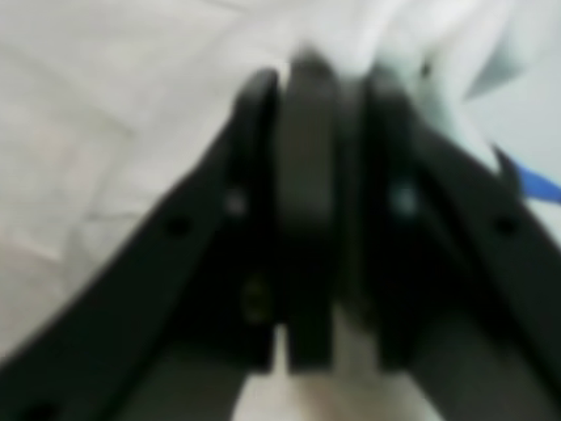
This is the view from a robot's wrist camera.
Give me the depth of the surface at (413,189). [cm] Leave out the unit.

9.2

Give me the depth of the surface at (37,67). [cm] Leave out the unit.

31.1

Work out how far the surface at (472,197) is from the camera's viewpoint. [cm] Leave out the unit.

8.7

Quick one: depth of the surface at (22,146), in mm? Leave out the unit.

299

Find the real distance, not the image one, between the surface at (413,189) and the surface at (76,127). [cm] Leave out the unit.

22.9

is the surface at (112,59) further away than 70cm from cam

no

